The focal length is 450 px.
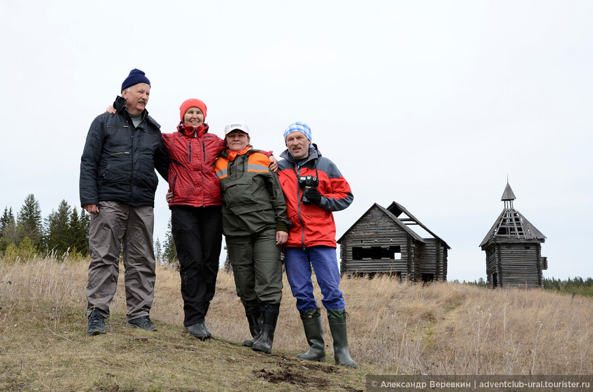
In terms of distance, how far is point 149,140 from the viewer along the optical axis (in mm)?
4598

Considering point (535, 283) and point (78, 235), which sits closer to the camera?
point (535, 283)

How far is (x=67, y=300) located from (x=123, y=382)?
10.6 feet

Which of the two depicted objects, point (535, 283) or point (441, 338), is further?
point (535, 283)

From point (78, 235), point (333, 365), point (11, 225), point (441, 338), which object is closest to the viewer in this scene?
point (333, 365)

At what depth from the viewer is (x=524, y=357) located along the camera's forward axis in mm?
6387

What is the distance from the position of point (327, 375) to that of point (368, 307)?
803 cm

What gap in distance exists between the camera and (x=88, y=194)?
4.22 meters

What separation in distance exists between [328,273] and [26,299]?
373cm

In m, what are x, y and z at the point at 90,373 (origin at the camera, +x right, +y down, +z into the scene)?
(-1.43, 1.23, 3.12)

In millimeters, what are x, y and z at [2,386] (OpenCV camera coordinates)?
(-1887, 1224, 2869)

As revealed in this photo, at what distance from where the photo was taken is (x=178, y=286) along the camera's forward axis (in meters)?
11.8

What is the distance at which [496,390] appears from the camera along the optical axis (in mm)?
3809

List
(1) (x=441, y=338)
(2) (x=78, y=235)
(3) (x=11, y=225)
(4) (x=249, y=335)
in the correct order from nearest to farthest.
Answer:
(4) (x=249, y=335) → (1) (x=441, y=338) → (2) (x=78, y=235) → (3) (x=11, y=225)

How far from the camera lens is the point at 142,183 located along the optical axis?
450cm

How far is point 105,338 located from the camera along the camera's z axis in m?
4.02

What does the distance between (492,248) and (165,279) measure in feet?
75.9

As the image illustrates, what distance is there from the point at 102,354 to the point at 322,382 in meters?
1.77

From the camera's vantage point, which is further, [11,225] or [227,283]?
[11,225]

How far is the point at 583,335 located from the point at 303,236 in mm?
6807

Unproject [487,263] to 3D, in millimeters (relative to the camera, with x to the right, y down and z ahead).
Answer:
(13158, 4644, 30781)

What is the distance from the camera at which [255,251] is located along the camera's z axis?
4477 mm

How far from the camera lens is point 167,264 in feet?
50.1
